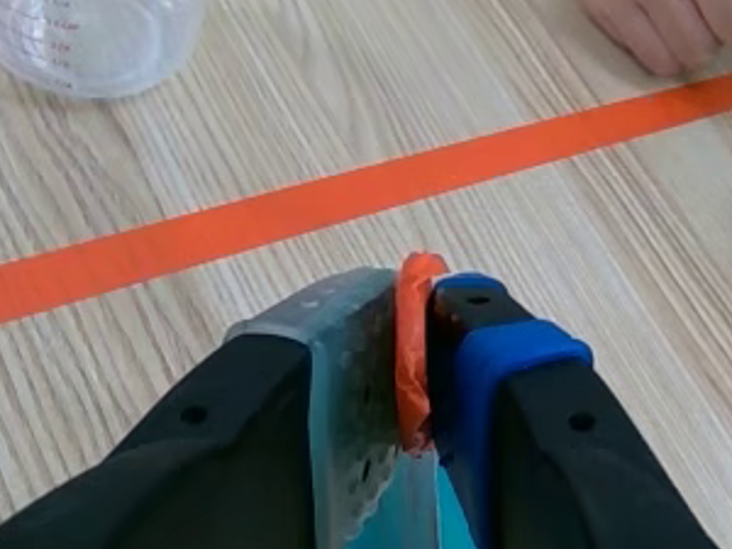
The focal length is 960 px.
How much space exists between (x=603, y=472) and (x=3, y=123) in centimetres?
30.8

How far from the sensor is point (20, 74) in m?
0.343

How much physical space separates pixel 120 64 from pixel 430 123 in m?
0.120

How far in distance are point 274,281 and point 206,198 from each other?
39mm

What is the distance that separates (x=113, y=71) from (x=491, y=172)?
14.4cm

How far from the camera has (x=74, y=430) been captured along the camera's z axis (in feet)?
0.968

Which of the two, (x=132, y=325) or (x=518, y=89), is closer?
(x=132, y=325)

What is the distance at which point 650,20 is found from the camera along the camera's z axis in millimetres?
413

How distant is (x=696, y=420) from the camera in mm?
341

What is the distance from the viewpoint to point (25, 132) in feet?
1.131

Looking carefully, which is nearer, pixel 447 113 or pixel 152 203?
pixel 152 203

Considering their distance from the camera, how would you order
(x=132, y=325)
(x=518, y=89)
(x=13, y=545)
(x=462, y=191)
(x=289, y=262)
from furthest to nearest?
(x=518, y=89)
(x=462, y=191)
(x=289, y=262)
(x=132, y=325)
(x=13, y=545)

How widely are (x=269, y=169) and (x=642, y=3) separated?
0.182m

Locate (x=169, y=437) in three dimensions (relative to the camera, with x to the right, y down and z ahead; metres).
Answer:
(-0.017, 0.015, 0.088)

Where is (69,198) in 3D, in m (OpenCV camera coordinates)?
(-0.097, -0.025, 0.335)

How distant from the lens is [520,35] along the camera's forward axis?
42.7cm

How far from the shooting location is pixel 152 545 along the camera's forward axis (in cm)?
7.6

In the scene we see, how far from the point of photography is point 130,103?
1.183 ft

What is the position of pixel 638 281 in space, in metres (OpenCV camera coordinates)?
(0.108, 0.003, 0.370)

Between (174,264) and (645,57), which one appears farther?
(645,57)

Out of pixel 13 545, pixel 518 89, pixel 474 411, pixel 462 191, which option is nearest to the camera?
pixel 13 545

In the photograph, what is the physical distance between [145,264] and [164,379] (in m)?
0.042

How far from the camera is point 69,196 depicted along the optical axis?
335 mm
